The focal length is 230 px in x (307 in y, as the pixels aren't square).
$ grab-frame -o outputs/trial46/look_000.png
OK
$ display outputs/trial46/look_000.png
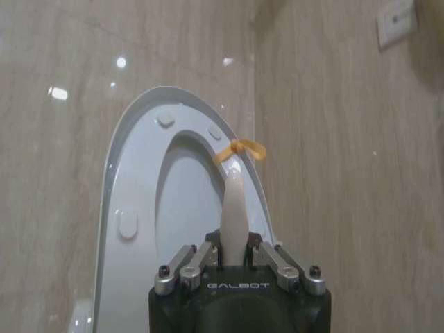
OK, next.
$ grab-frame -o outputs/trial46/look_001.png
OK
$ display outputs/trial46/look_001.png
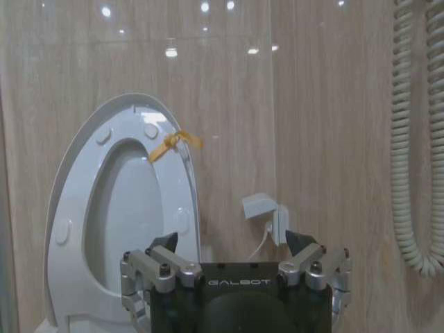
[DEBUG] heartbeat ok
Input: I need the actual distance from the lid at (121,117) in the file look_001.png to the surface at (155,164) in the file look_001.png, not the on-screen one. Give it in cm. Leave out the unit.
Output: 15.9
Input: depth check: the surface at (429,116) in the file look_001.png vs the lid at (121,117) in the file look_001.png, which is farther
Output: lid at (121,117) in the file look_001.png
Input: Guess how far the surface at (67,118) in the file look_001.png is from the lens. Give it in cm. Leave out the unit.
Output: 87.5
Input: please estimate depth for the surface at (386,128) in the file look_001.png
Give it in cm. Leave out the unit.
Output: 33.4
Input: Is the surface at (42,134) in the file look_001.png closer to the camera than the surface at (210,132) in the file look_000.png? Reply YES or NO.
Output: NO.
